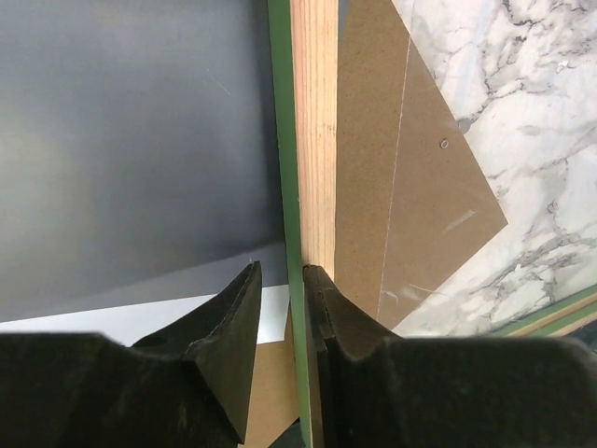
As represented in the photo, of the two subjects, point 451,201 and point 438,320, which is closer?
point 451,201

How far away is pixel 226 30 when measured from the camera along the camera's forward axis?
0.116 meters

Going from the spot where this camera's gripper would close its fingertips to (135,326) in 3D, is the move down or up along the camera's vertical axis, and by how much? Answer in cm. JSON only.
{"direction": "down", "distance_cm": 2.5}

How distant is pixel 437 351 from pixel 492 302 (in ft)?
0.964

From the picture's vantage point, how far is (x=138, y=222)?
0.137 meters

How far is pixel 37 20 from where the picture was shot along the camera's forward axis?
0.320ft

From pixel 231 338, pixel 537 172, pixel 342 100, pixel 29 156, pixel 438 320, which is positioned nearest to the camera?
pixel 231 338

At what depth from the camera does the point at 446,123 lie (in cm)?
16.8

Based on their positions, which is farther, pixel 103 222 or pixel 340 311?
pixel 103 222

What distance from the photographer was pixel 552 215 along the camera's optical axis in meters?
0.255

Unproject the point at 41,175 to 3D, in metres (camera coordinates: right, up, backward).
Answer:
(-0.084, 0.017, -0.117)

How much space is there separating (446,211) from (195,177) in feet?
0.445

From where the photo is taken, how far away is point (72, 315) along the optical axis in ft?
0.482

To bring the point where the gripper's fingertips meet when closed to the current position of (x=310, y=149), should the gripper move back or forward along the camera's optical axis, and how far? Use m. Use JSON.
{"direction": "back", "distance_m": 0.019}

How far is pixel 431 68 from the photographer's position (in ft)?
0.509

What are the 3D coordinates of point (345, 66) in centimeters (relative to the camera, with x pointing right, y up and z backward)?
(1.7, 6.1, -13.6)

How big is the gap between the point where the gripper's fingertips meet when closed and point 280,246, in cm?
2.3

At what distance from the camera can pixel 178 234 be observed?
146 millimetres

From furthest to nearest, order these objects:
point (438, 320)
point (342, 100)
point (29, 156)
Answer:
1. point (438, 320)
2. point (342, 100)
3. point (29, 156)

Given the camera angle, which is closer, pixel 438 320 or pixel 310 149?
pixel 310 149

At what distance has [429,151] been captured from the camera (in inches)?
6.82

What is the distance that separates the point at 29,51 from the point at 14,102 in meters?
0.015

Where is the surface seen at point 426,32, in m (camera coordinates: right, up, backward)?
(0.051, 0.079, -0.145)

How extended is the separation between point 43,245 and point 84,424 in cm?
12.0

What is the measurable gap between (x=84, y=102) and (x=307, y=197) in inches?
3.11

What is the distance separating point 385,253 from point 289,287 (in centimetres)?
5.6

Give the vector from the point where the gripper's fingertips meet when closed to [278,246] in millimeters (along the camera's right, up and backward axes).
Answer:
(-4, 10, -20)
